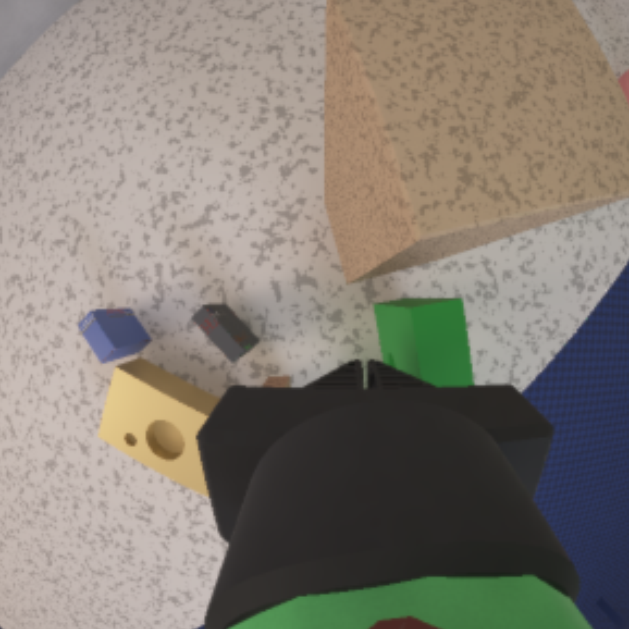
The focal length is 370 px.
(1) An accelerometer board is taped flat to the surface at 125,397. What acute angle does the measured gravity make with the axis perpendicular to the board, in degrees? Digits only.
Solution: 0
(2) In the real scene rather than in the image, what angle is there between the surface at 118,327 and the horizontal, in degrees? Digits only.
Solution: 90
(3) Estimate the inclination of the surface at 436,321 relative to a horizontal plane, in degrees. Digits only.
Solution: 0
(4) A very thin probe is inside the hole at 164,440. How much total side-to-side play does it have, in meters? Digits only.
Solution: 0.03
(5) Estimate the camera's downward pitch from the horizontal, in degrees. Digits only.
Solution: 87
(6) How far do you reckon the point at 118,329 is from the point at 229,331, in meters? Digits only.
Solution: 0.09
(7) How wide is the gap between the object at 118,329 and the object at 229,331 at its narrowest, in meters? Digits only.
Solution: 0.06
